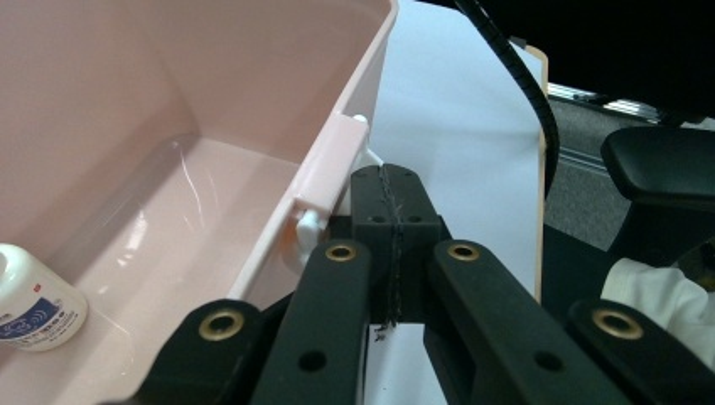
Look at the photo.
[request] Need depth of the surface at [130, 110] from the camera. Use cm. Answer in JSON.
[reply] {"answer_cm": 22.5}
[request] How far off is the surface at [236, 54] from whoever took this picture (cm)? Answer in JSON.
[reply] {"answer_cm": 20.5}
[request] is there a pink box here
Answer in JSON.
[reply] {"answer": true}
